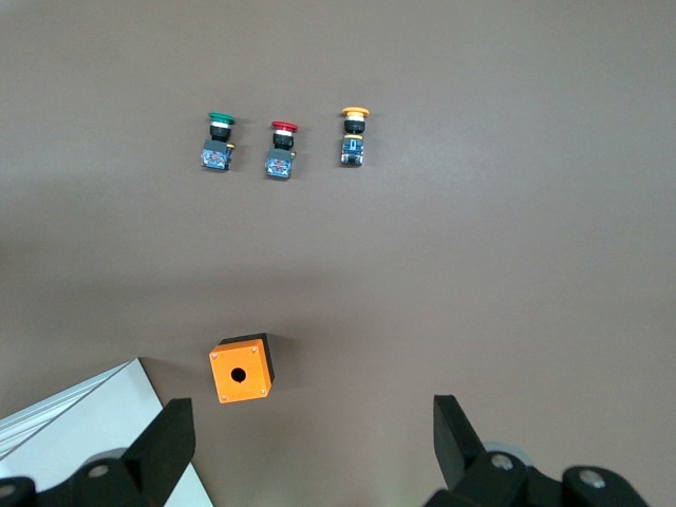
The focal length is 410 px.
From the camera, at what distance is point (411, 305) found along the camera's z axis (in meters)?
0.635

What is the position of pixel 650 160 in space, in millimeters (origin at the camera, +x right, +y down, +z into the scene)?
(461, -142, 602)

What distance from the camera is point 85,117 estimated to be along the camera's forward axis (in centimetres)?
60.7

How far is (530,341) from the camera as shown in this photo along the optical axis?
639 mm

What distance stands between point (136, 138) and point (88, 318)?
29.3cm

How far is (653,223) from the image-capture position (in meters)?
0.613

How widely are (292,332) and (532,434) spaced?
0.424m

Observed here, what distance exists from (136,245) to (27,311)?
8.25 inches

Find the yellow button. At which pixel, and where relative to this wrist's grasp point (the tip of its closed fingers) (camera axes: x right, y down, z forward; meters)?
[355,135], offset (0.032, -0.228, 0.411)

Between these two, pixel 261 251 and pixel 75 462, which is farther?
pixel 261 251

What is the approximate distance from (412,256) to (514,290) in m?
0.169

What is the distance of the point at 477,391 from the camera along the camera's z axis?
650mm

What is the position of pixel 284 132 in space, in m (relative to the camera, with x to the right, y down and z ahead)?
(-0.079, -0.174, 0.578)

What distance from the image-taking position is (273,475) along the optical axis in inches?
26.51

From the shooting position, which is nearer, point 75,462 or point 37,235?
point 75,462

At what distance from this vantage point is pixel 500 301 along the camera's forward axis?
63.2cm

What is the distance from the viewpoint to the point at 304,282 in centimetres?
63.3

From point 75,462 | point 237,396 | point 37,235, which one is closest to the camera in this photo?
point 75,462
